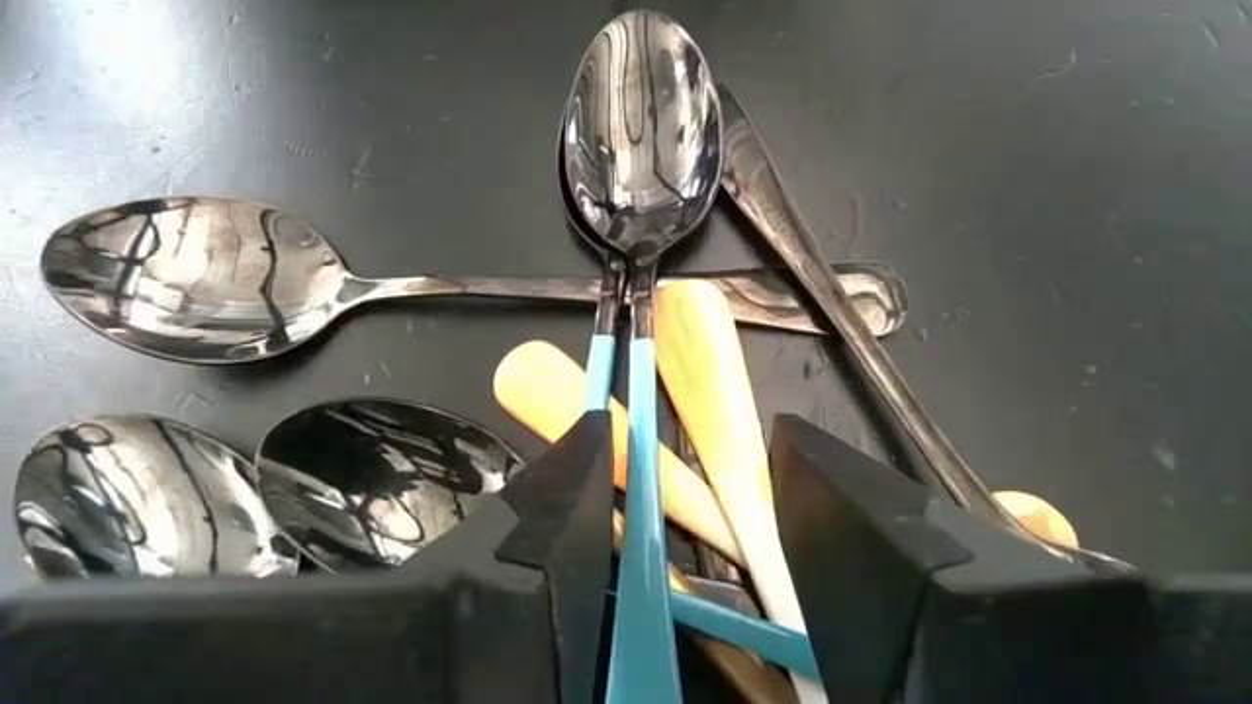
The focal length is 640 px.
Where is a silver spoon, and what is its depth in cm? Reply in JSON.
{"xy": [380, 468], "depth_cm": 12.9}
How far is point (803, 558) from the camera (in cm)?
8.9
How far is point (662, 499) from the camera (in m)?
0.11
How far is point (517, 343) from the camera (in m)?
0.14
